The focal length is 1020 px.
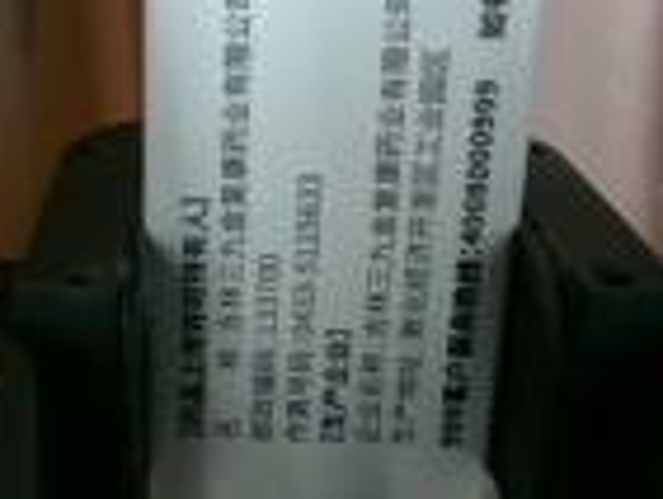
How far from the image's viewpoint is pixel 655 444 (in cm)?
7.8

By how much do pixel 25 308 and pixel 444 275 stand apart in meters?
0.033

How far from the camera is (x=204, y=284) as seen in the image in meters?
0.084

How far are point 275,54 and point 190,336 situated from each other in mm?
25

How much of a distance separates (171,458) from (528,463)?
30 millimetres

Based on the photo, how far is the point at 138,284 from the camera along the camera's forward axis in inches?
3.18

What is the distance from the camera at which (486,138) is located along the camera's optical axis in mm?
81

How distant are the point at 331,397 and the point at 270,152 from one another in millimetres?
23

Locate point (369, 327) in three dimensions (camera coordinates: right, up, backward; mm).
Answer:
(3, -6, -86)

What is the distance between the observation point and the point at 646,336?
0.076m

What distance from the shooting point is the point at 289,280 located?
0.084 meters

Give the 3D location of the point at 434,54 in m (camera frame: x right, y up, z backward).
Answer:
(0.008, 0.015, -0.077)

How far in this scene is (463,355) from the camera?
88 millimetres

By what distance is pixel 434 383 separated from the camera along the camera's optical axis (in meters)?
0.089

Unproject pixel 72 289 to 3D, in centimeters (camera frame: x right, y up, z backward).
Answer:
(-1.9, -0.3, -7.4)

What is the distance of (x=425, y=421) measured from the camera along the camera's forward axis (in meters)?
0.091
